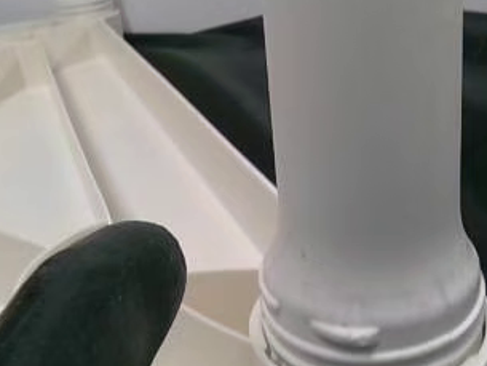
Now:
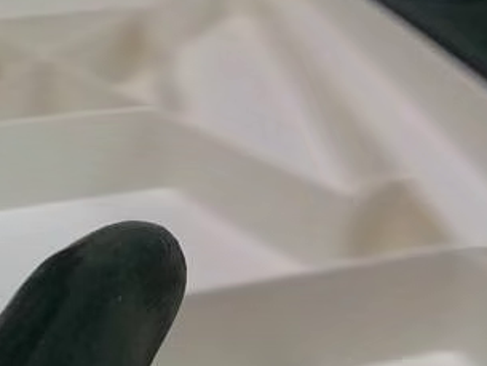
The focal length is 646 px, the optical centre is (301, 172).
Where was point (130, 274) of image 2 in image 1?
on the gripper
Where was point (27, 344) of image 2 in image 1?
on the gripper
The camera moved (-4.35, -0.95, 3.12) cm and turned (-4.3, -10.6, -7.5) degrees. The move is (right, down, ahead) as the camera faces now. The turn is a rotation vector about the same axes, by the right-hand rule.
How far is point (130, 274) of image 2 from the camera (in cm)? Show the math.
Same point in image 1: it moves with the camera, so can't triangulate
Estimated depth ≈ 8.2 cm
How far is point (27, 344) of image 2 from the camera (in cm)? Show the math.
Same point in image 1: it moves with the camera, so can't triangulate
Estimated depth ≈ 6.4 cm
